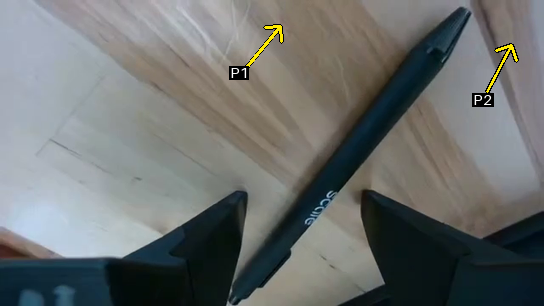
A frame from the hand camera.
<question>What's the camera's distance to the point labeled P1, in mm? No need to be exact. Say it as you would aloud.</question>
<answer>Seventy-five millimetres.</answer>
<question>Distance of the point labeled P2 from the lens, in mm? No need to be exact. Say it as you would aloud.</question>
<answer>Seventy-nine millimetres.</answer>
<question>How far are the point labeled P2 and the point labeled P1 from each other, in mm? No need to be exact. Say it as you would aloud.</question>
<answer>Sixty-seven millimetres.</answer>
